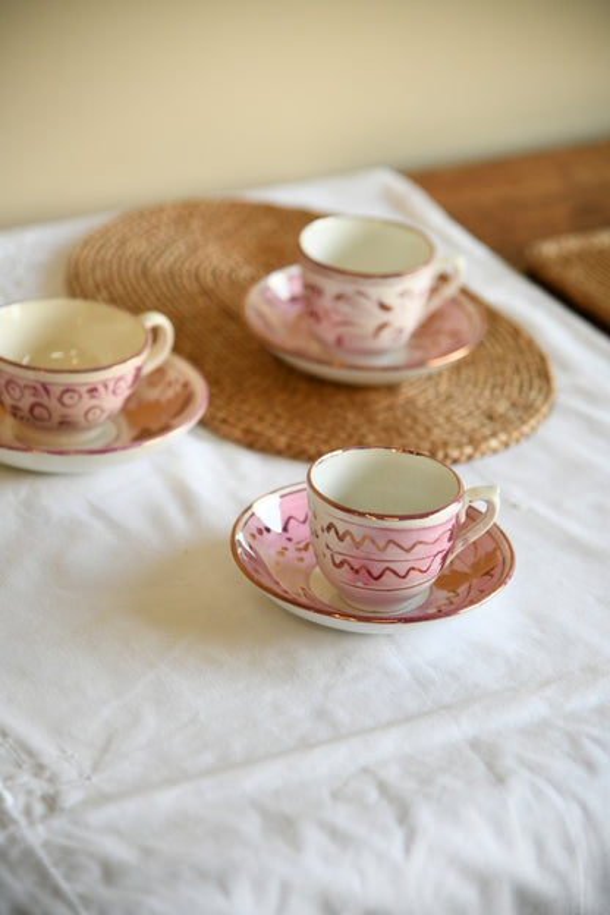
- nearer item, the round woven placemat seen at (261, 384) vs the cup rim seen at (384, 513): The cup rim.
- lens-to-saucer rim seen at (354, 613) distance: 845 millimetres.
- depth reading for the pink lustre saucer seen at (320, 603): 847 millimetres.
